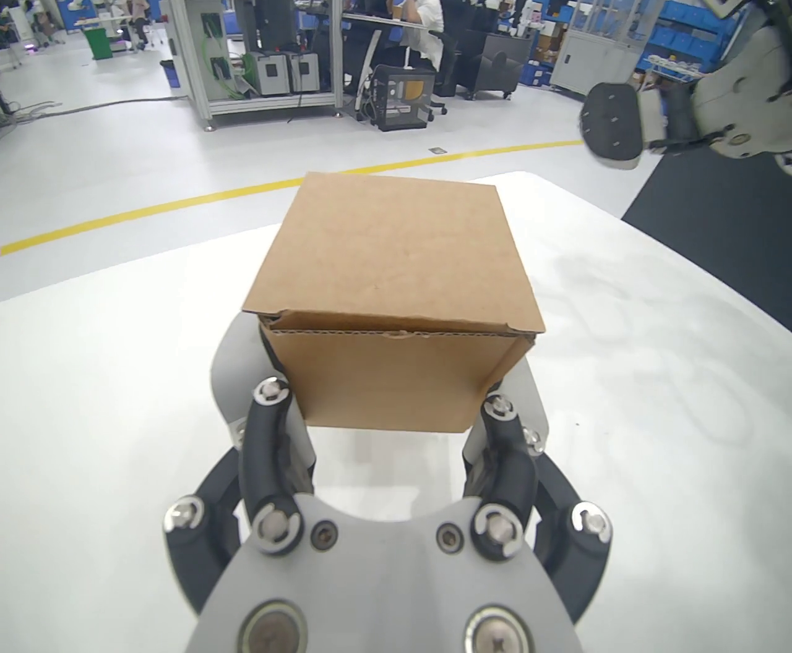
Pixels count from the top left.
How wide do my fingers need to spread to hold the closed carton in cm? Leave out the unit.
8.1
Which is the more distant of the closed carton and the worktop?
worktop
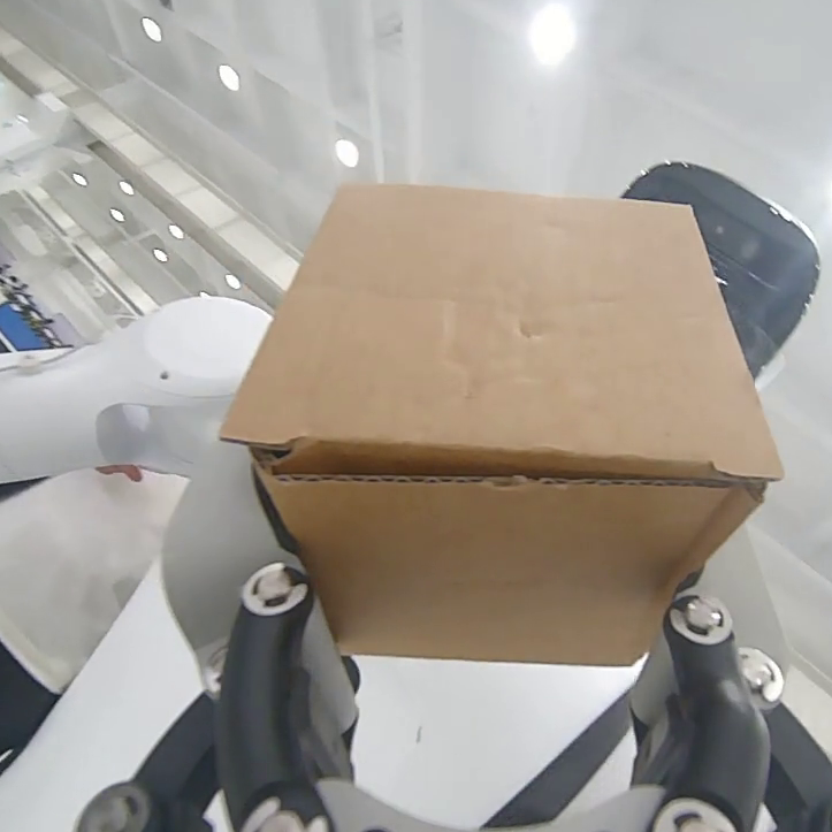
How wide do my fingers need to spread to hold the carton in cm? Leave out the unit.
8.2
